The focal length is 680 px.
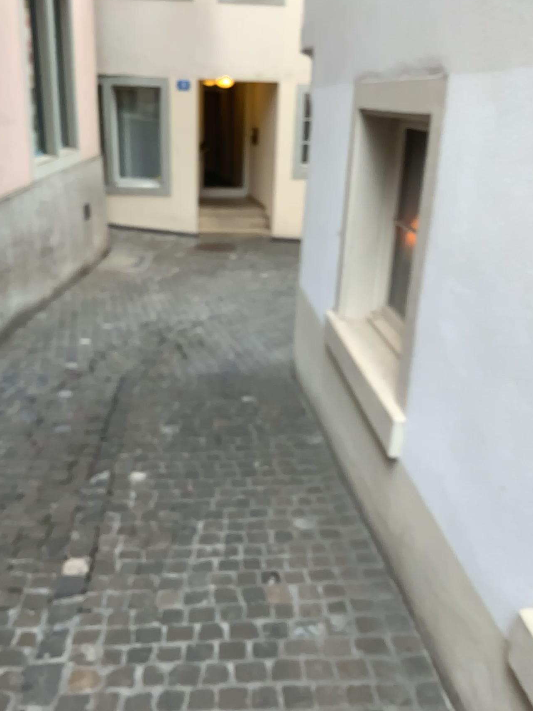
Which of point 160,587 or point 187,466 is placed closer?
point 160,587

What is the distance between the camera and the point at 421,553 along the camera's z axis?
7.58ft

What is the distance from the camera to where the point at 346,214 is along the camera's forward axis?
3613 mm

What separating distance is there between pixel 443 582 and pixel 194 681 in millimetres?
834

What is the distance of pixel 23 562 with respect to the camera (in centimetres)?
268

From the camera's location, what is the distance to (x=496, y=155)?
1788 millimetres

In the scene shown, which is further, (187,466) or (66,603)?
(187,466)

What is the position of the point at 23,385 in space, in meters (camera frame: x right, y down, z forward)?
(-1.71, 0.21, 4.70)

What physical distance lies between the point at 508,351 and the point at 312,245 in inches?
113

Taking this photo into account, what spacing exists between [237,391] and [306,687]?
279cm

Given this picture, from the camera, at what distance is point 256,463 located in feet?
12.0

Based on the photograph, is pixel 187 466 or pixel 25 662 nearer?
pixel 25 662

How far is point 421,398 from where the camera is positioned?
2.39 meters

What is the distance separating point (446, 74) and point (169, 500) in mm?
2179

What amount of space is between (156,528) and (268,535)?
1.63ft

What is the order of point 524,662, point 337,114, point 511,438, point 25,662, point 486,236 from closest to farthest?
point 524,662
point 511,438
point 486,236
point 25,662
point 337,114

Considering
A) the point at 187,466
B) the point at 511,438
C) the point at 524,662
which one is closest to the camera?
the point at 524,662

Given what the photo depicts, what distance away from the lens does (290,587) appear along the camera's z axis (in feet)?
8.38

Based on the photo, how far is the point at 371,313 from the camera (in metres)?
3.52

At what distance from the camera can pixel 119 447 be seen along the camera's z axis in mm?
3795

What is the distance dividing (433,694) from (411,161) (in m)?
2.30

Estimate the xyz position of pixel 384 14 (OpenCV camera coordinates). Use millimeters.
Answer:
(505, -1463, 2915)

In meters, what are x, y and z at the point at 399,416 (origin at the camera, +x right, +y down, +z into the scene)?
(0.50, 0.23, 2.57)
